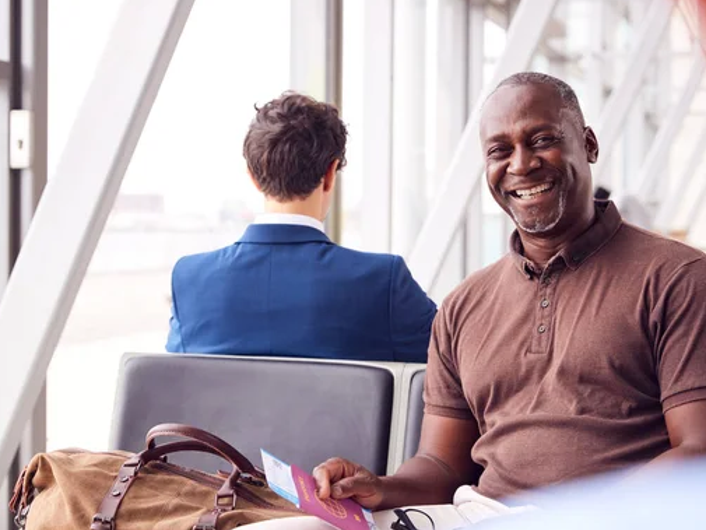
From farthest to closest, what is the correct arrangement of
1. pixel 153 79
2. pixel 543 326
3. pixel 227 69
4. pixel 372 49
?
pixel 372 49 > pixel 227 69 > pixel 153 79 > pixel 543 326

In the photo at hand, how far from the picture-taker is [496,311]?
6.69ft

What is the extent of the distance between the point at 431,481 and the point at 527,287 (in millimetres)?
428

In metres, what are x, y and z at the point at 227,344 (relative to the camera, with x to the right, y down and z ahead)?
(-0.32, 0.20, 2.62)

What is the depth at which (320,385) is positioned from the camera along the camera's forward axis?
2.42 metres

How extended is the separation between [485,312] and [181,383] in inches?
34.4

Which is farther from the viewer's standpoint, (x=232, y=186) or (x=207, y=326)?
(x=232, y=186)

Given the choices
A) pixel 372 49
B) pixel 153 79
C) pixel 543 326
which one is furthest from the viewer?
pixel 372 49

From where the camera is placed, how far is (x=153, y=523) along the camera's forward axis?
1849 mm

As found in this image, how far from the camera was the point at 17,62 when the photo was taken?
3.11 meters

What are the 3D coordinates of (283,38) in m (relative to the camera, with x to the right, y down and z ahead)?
(-0.36, -1.16, 5.24)

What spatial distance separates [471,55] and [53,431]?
6.76 metres

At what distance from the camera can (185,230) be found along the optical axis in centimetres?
441

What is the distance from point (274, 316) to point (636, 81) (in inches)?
213

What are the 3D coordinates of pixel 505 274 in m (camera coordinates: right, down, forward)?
(0.31, 0.02, 2.08)

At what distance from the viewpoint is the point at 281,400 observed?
2.44 meters

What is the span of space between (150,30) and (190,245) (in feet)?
7.22

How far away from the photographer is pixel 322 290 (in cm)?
248

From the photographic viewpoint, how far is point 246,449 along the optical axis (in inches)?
97.0

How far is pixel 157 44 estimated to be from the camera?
7.72ft

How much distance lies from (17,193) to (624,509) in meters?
2.94

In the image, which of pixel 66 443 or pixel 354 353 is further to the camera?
pixel 66 443

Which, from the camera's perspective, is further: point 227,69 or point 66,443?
point 227,69
